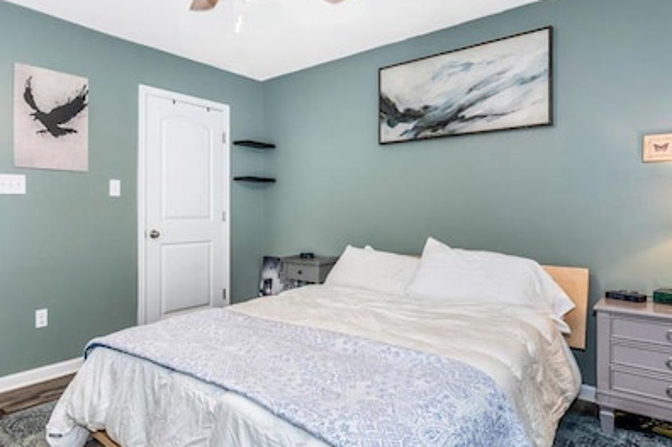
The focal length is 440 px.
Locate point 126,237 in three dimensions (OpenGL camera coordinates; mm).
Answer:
(-1679, -110, -3345)

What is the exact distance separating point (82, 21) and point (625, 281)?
3900 millimetres

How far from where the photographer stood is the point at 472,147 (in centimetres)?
334

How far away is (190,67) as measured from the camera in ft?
12.5

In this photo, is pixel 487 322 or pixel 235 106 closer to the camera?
pixel 487 322

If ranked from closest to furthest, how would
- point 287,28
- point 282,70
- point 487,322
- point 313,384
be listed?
point 313,384 < point 487,322 < point 287,28 < point 282,70

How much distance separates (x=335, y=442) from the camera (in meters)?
1.15

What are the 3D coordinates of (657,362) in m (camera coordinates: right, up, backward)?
(1.55, -0.68, -2.39)

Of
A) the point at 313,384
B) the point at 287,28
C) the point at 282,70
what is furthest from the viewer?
the point at 282,70

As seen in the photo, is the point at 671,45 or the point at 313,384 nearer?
the point at 313,384

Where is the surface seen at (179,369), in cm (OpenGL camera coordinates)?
(-58, -54, -156)

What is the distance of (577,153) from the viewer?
298 centimetres

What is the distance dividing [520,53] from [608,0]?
507 mm

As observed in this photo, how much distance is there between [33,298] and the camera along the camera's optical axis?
279 centimetres

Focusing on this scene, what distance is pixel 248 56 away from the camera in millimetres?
3831

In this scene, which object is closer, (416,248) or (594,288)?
(594,288)

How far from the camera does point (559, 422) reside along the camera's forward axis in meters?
2.54

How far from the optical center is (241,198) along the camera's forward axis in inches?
172

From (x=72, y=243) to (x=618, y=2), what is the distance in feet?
12.6

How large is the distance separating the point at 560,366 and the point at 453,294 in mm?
641

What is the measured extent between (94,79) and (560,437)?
373 centimetres

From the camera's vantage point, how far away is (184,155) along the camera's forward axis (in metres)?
3.78

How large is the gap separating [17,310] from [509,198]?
3.40 m
